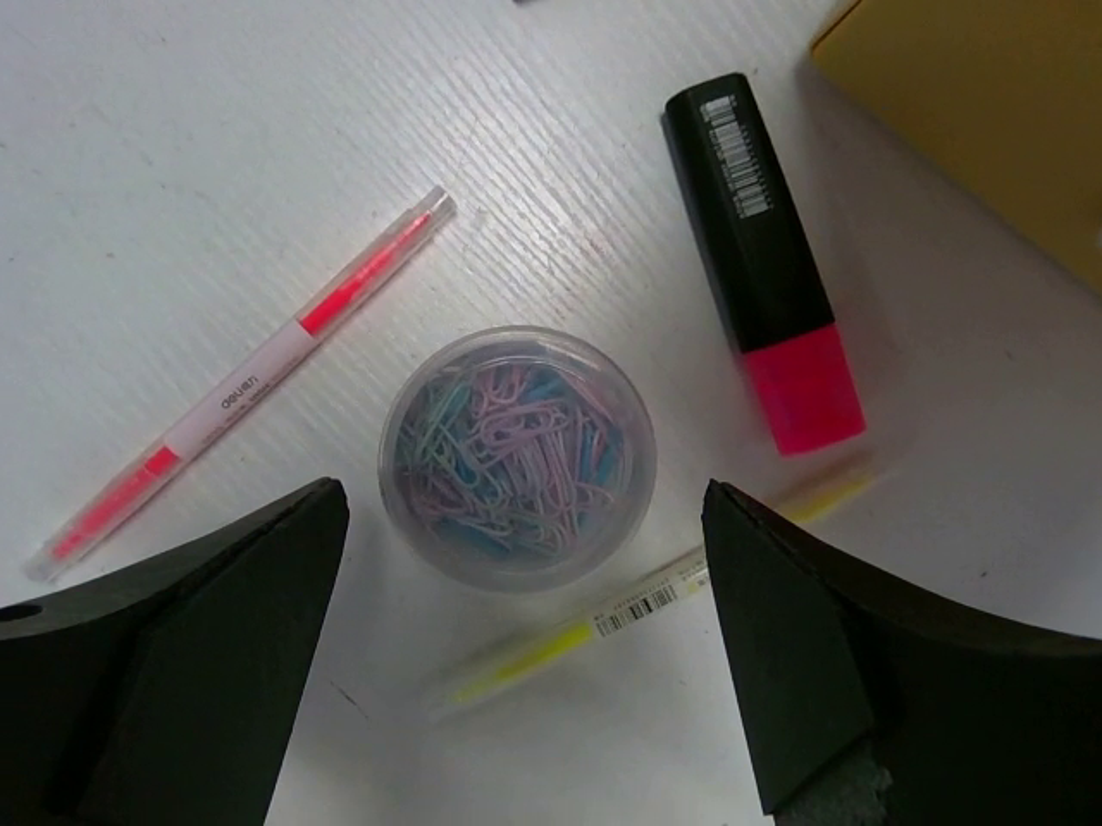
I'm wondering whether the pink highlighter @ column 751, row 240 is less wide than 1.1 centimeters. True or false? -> False
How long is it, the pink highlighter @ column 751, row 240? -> 10.4 centimeters
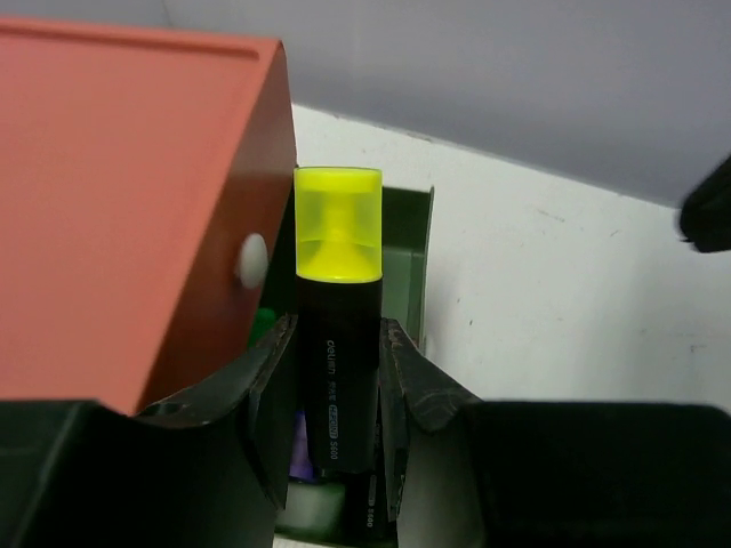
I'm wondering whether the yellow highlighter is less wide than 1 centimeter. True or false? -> False
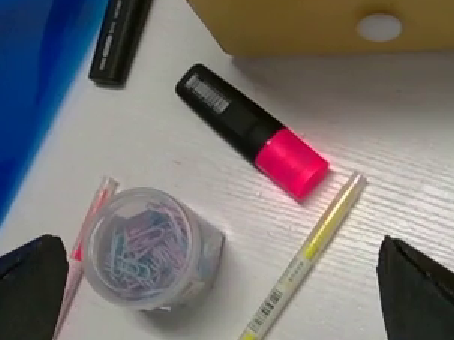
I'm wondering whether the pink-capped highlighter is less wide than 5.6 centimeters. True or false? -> True
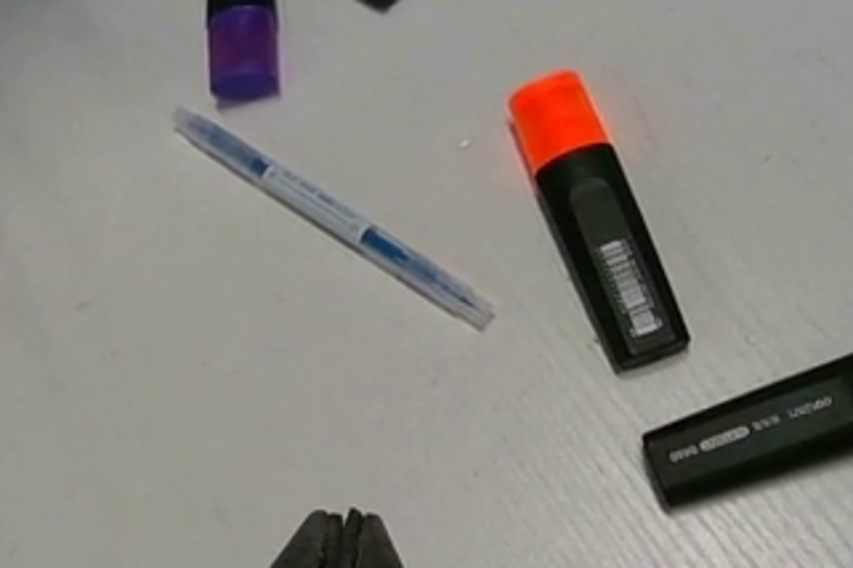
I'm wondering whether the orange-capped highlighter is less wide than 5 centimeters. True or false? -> True
